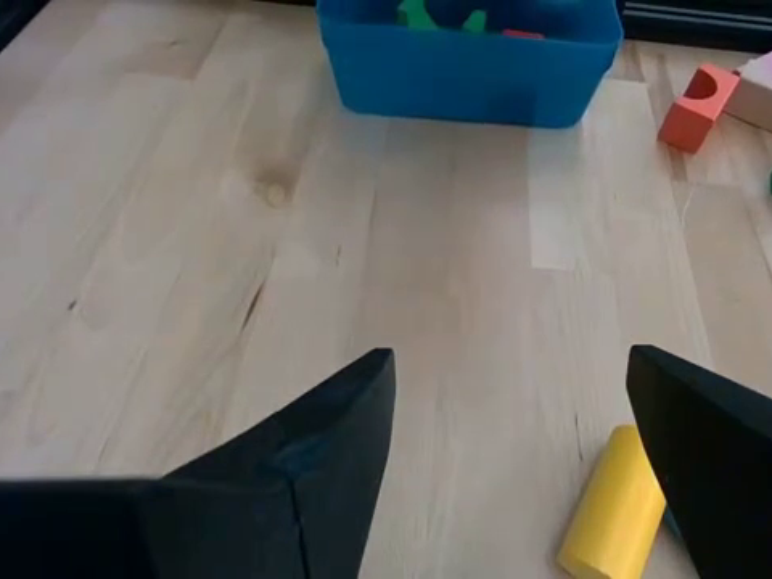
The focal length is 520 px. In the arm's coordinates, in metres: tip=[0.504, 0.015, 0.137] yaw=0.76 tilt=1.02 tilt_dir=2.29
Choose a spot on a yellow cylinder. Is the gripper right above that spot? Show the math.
Yellow cylinder: at (616, 500)
Where the gripper would land: (458, 528)
Error right in the picture ≈ 0.059 m
Error up in the picture ≈ 0.005 m
Picture right, in the arm's axes = (cos(yaw), sin(yaw)) = (cos(0.76), sin(0.76)) = (0.725, 0.689)
Picture up, in the arm's axes = (-sin(yaw), cos(yaw)) = (-0.689, 0.725)
Move = error right × picture right + error up × picture up = 0.059 × (0.725, 0.689) + 0.005 × (-0.689, 0.725) = (0.039, 0.044) m
Goal = tip + move = (0.504, 0.015) + (0.039, 0.044) = (0.543, 0.059) m
Length of the move = √(0.039² + 0.044²) = 0.059 m
Lined up (within 0.02 m)? 0.059 ≥ 0.02, so no
